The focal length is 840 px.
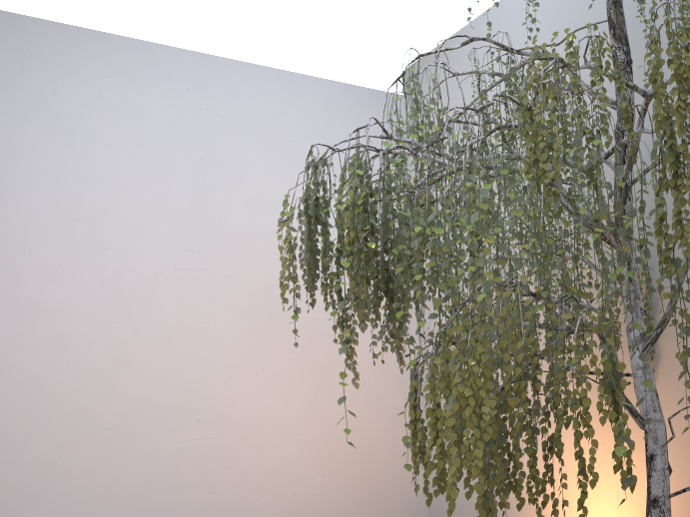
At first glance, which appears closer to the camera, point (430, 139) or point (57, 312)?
point (430, 139)

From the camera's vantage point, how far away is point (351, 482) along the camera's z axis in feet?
15.8

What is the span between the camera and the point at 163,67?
4875mm

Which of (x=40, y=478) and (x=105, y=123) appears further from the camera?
(x=105, y=123)

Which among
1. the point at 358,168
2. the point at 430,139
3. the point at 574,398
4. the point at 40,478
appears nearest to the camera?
the point at 574,398

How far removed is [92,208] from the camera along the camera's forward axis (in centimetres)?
455

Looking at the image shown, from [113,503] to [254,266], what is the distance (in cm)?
138

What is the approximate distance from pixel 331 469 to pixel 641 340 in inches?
95.0

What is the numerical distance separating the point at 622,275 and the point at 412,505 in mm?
3305

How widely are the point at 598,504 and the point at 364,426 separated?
1620 millimetres

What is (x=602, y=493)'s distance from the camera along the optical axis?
3.69 meters

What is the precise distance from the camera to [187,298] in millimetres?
4652

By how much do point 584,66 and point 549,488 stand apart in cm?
234

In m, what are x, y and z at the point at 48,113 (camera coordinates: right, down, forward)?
(-1.38, -0.67, 4.56)

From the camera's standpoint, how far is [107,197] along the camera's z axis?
15.1ft

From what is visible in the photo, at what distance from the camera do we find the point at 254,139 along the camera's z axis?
197 inches

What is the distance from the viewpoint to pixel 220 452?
14.9 feet

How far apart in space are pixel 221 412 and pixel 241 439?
177 millimetres

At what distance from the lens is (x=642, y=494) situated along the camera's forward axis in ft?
11.4

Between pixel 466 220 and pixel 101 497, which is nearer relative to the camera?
pixel 466 220

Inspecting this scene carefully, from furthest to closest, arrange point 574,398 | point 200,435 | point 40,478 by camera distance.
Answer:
point 200,435 > point 40,478 > point 574,398

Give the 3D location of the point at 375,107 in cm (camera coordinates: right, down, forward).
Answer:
(18, -94, 544)

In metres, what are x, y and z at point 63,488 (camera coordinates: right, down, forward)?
(-1.24, 1.06, 4.20)
